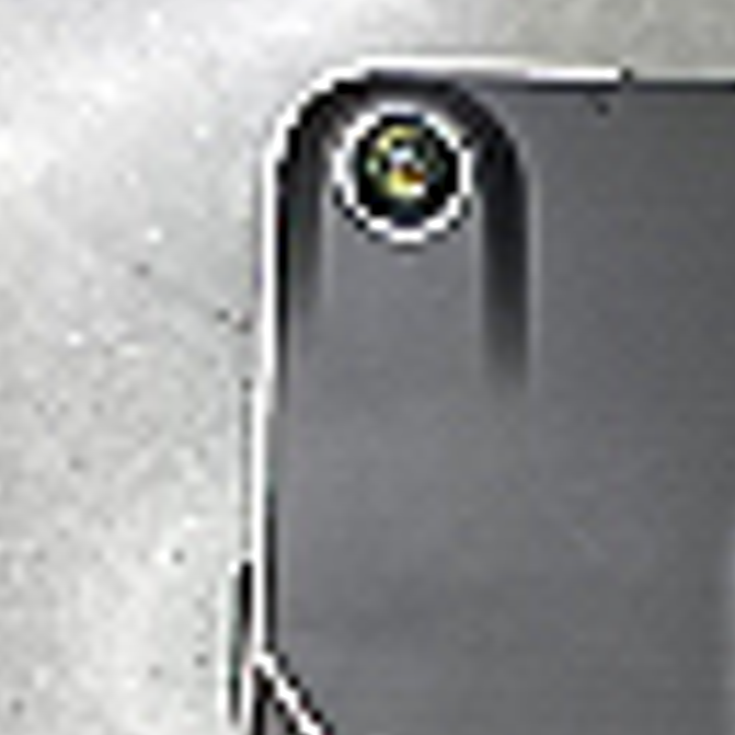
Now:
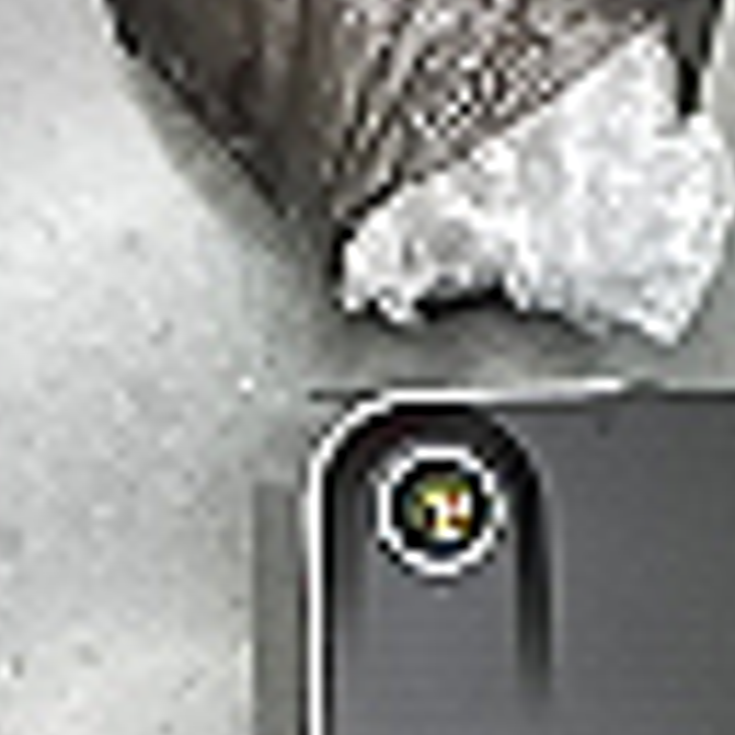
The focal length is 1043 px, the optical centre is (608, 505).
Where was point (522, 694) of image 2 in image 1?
[491, 373]
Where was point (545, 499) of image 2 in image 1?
[526, 182]
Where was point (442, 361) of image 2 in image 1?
hidden
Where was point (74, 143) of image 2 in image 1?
out of view
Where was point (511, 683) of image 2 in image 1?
[479, 363]
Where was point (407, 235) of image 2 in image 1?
out of view
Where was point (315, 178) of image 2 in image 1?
out of view
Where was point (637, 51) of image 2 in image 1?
out of view
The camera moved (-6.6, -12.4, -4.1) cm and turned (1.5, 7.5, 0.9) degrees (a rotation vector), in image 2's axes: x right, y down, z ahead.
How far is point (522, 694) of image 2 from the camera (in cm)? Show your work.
In image 1: (491, 373)
Lens distortion: small
With the camera's turn undone = (491, 373) rotated by (-1.5, -7.5, -0.9) degrees = (349, 401)
Disparity in y = 401 − 694 = -293 px
Pixels from centre = 401 − 505 = -104 px
Depth = (focal length × move down − pixels from centre × move ahead) ÷ disparity = (1043 × (-12.4) − (-104) × (-4.1)) ÷ (-293) = (-12933.2 − 426.4) ÷ (-293) = -13359.6 ÷ (-293) = 45.6 cm
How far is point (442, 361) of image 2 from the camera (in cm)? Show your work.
In image 1: hidden, so can't triangulate
Depth by eye ≈ 75.2 cm
